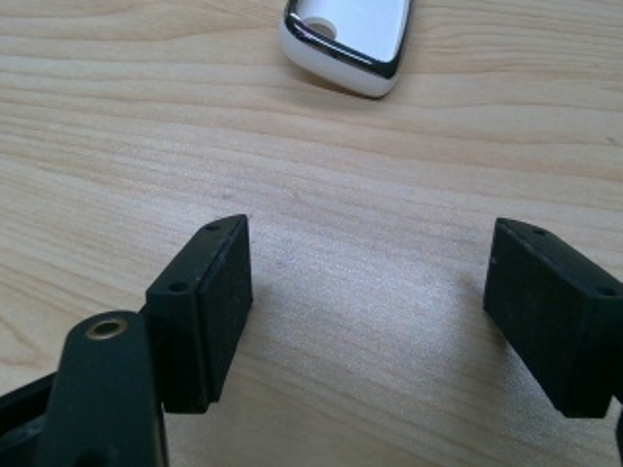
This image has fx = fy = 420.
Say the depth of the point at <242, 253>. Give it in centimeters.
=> 9.0 cm
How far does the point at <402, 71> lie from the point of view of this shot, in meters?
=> 0.148 m
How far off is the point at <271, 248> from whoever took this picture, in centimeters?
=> 11.7 cm
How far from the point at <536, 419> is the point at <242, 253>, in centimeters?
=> 7.6 cm
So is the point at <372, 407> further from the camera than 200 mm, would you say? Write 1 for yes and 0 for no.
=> 0
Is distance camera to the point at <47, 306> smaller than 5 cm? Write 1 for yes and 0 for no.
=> 0
